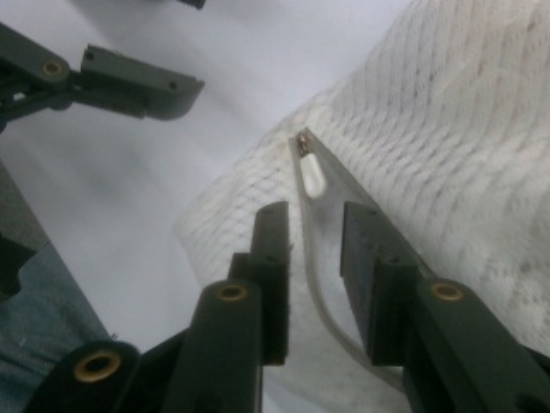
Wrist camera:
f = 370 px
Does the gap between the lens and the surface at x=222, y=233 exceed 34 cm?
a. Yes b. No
b
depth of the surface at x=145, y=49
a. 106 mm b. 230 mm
b
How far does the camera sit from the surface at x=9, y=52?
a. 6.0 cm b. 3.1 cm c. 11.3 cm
c
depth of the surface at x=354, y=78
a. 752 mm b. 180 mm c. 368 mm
b
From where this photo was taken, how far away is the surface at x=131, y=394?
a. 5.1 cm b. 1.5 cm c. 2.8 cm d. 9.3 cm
a
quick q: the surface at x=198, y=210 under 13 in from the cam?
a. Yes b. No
a
